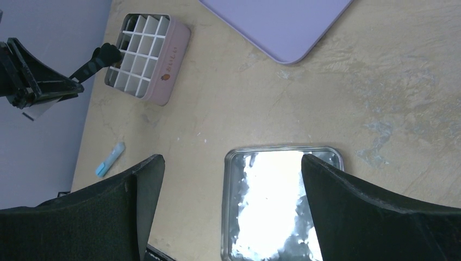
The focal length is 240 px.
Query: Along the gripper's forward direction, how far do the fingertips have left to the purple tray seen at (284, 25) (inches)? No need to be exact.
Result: 12 in
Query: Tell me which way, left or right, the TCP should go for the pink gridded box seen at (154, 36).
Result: Left
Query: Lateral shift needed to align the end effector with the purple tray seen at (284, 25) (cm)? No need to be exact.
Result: Right by 8 cm
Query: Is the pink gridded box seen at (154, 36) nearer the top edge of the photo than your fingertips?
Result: Yes
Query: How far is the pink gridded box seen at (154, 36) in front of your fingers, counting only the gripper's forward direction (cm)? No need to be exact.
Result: 38 cm
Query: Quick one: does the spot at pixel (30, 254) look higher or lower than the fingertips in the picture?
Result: Lower
